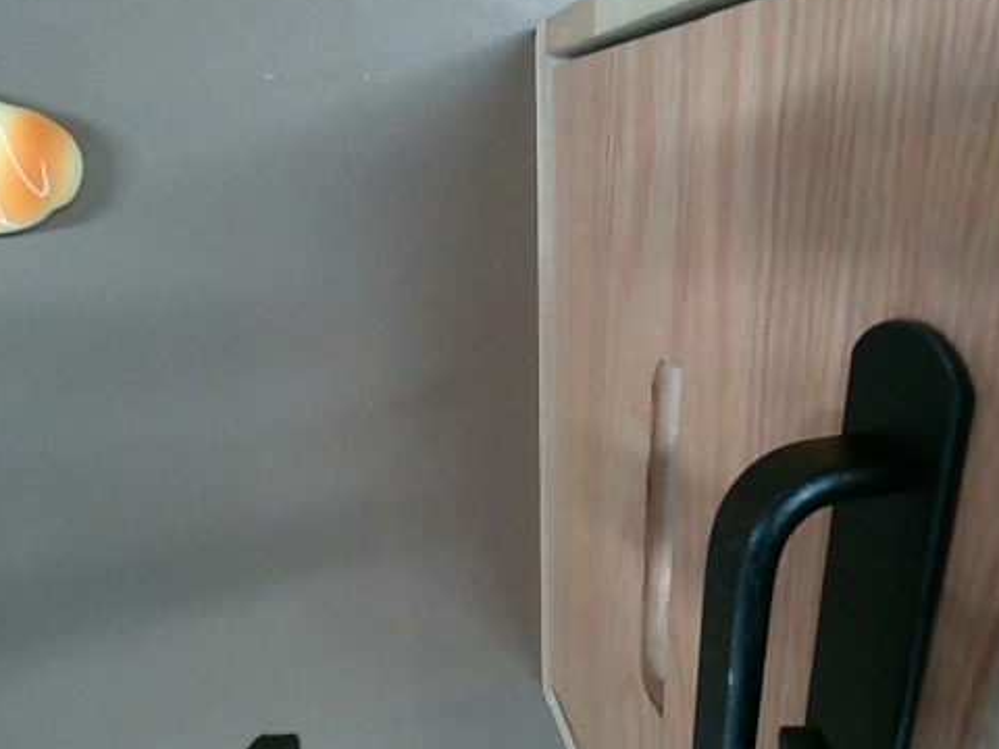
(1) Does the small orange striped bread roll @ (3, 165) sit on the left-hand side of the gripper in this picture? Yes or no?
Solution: Yes
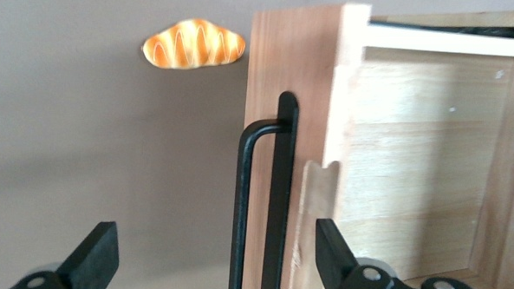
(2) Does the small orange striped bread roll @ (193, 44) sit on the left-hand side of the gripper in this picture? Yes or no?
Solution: Yes
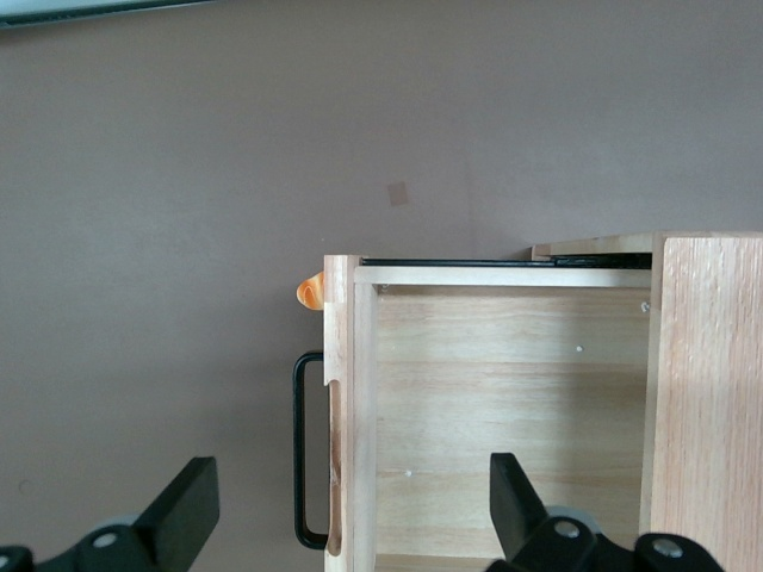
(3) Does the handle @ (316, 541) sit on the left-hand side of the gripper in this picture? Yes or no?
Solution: Yes
